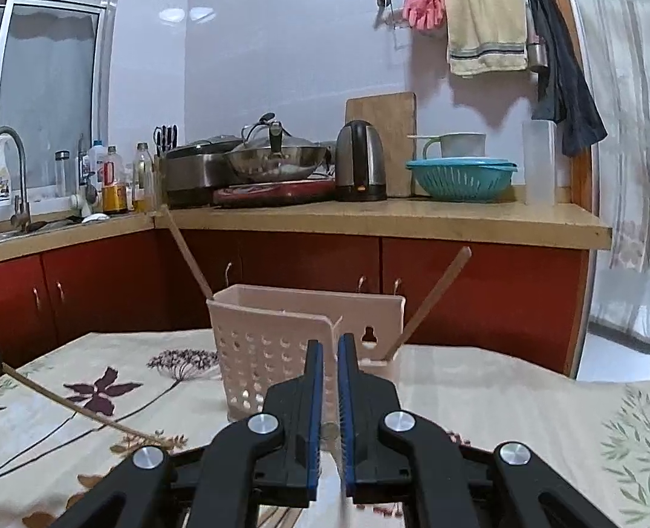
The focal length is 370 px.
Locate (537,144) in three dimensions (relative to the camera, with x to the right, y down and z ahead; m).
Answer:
(0.514, -0.289, 0.758)

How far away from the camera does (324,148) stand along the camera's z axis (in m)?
1.073

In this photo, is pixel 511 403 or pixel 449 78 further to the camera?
pixel 449 78

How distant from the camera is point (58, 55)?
1.229 m

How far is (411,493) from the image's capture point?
0.203 feet

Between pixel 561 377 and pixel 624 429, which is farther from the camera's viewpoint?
pixel 561 377

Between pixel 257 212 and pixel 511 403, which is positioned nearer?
pixel 511 403

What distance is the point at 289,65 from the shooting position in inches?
52.44

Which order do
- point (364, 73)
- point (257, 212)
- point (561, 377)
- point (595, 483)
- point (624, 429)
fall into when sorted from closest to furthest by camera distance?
point (595, 483), point (624, 429), point (561, 377), point (257, 212), point (364, 73)

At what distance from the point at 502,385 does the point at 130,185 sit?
1420 mm

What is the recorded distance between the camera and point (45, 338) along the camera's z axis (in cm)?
74.4

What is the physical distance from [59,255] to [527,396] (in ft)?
3.385

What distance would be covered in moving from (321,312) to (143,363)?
0.336 meters

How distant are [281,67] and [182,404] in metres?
1.352

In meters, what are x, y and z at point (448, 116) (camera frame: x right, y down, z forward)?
(0.394, -0.470, 1.075)

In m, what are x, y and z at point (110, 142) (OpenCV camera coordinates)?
(-0.957, -0.539, 1.394)

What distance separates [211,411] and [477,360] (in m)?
0.383

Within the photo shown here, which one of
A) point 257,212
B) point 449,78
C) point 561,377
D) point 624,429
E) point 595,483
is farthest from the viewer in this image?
point 449,78

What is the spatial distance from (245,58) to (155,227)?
2.979ft

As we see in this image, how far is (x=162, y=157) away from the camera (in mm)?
1219

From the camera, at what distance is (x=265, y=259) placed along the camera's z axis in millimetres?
835

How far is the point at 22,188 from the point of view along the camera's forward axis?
3.206ft

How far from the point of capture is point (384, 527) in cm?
23.5
